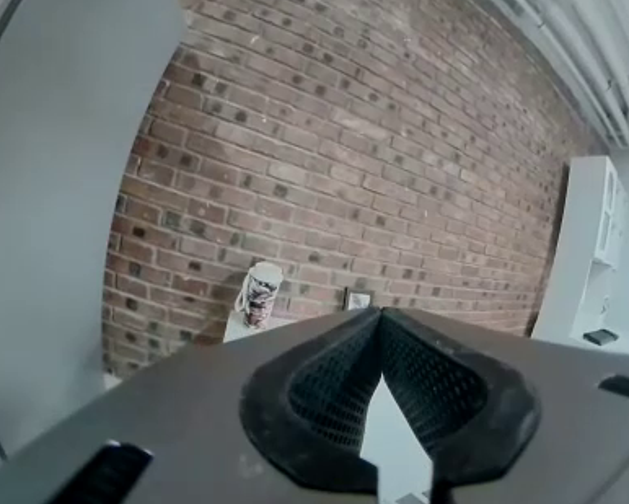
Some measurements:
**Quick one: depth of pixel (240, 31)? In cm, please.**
~56.7 cm

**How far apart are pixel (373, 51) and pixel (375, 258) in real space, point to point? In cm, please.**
~75.1 cm

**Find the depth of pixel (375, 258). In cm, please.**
~86.3 cm

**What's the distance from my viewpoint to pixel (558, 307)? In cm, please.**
~105.3 cm

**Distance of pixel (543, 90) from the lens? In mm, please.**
~859 mm

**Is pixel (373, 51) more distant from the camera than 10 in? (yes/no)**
Yes

